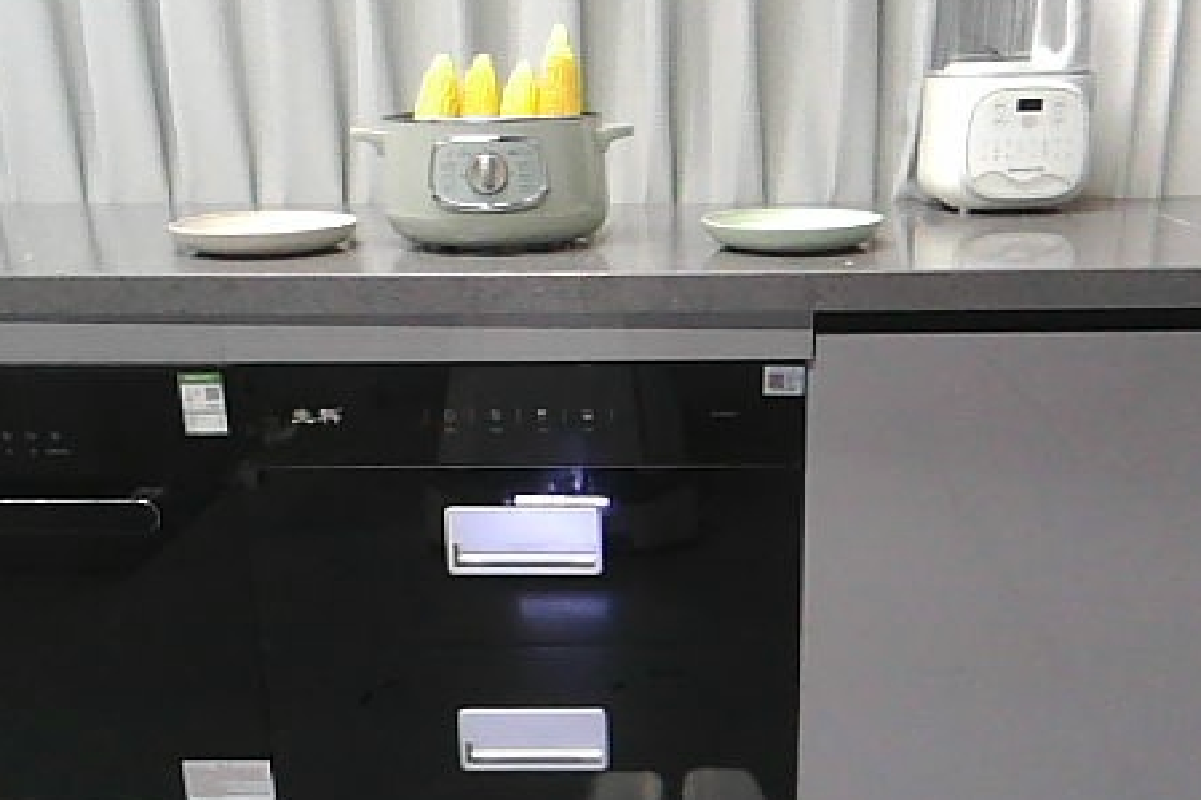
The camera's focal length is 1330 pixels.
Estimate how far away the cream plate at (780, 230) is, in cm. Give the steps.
True size ≈ 17.5 cm
Opposite edges: (707, 230), (876, 230)
Size in the image = 876 - 707 = 169 px
Distance from the camera = focal length · true size / size in the image = 1330 · 17.5 / 169 = 137.7 cm
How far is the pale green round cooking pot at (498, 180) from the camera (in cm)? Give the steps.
True size ≈ 23.7 cm
Opposite edges: (381, 182), (606, 179)
Size in the image = √((606 - 381)² + (182 - 179)²) = 225 px
Distance from the camera = focal length · true size / size in the image = 1330 · 23.7 / 225 = 140.1 cm
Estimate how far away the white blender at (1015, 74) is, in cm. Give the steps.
True size ≈ 19.2 cm
Opposite edges: (929, 74), (1089, 74)
Size in the image = 1089 - 929 = 160 px
Distance from the camera = focal length · true size / size in the image = 1330 · 19.2 / 160 = 159.6 cm
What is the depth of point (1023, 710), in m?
1.455
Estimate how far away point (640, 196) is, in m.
1.881
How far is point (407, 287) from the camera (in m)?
1.291
